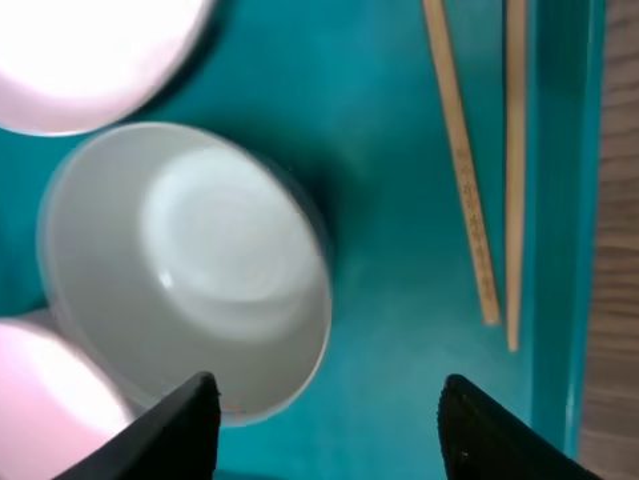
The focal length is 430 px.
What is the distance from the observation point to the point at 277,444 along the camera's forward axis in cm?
23.8

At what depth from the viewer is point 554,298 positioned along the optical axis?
0.165 meters

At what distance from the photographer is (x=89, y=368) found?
0.613 feet

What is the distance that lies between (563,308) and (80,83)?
0.749 feet

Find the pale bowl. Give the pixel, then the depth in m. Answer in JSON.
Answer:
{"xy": [184, 268], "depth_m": 0.213}

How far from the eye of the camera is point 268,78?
0.178 meters

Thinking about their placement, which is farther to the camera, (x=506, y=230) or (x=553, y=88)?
(x=506, y=230)

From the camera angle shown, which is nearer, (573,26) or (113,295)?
(573,26)

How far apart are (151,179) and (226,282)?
0.192 ft

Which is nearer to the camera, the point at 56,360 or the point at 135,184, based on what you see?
the point at 135,184

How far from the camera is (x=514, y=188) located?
0.161 meters

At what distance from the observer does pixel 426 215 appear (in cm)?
17.6

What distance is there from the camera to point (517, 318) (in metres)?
0.177

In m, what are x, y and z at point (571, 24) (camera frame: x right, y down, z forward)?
(0.082, -0.070, 0.137)

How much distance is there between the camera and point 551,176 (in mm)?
154

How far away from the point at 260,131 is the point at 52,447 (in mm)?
220

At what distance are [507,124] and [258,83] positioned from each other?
9.9 cm

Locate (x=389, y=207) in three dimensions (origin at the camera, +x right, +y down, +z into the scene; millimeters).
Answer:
(29, -14, 180)
